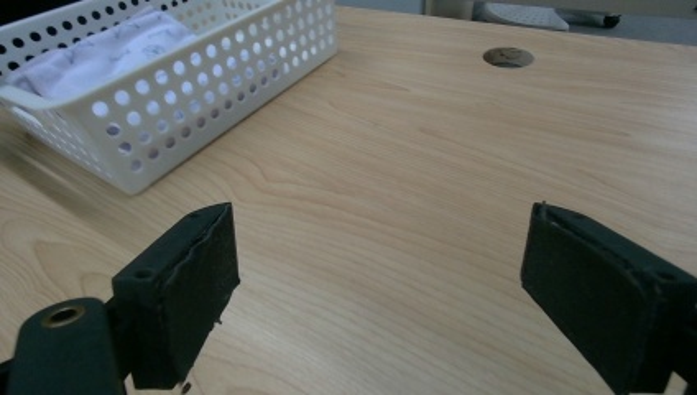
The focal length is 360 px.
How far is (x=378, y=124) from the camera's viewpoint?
0.984ft

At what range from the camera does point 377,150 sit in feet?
0.901

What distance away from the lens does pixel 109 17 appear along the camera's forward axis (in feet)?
1.224

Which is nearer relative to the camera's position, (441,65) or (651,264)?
(651,264)

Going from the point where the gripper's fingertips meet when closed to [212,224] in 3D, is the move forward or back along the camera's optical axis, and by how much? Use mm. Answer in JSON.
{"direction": "back", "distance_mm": 29}

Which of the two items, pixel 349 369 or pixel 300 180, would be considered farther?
pixel 300 180

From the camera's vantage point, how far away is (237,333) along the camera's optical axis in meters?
0.179

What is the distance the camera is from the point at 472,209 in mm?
223

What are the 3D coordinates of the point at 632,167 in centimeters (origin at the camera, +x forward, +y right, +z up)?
(23.8, 19.1, 2.0)

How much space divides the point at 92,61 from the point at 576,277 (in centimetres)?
42.4

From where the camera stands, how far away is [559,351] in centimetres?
15.9

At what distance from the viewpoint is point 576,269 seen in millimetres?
76

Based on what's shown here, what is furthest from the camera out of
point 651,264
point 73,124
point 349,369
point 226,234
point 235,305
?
point 73,124

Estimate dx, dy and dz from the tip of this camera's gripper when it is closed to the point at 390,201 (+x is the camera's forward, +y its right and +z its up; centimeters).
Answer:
(12.3, 1.9, 0.4)

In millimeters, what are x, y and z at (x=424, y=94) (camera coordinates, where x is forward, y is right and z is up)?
(326, 70, 93)

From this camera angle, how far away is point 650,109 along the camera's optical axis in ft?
0.921

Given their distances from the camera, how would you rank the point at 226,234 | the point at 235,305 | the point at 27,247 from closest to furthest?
the point at 226,234 < the point at 235,305 < the point at 27,247

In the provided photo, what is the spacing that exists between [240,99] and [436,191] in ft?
0.614

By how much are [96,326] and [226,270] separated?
33mm

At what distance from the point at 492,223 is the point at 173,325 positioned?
191 millimetres

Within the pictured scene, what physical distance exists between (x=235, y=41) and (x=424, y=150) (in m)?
0.169

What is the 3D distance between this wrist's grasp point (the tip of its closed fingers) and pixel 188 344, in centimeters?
6.3

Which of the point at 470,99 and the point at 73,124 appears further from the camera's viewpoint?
the point at 470,99

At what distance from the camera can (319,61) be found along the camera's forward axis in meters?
0.378

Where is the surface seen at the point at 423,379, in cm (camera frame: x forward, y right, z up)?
(15.6, 3.3, -8.0)

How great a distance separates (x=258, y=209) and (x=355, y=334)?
10.9cm

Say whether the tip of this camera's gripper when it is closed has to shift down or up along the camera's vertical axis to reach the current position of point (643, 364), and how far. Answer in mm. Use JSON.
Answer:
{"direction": "down", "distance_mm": 23}
